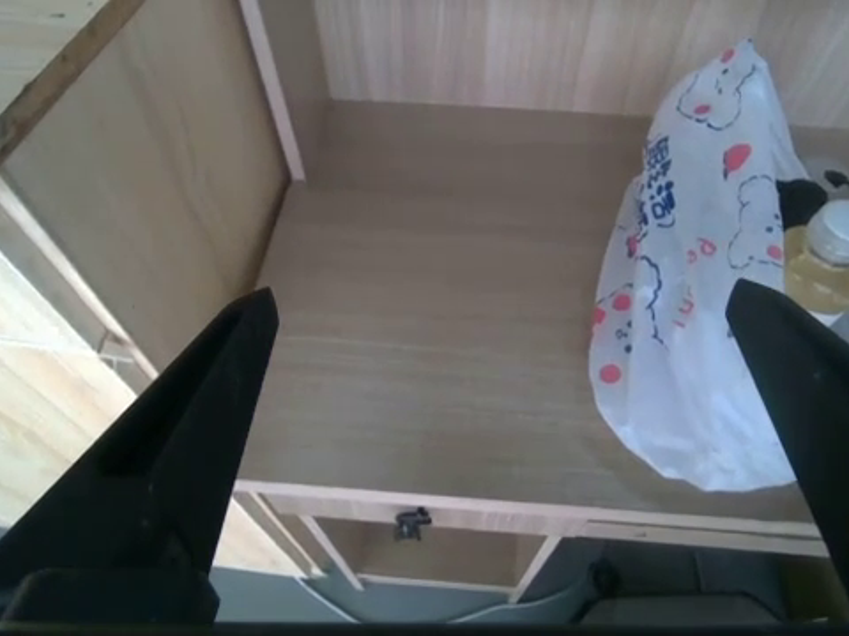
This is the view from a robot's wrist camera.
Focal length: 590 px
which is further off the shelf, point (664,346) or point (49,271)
Point (49,271)
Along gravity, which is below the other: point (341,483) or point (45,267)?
Point (341,483)
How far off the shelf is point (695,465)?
3.7 centimeters
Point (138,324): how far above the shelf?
9.6 centimeters
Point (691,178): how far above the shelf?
12.1 centimeters
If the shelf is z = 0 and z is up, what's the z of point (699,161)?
12.7 centimeters
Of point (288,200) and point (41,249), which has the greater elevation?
Point (41,249)
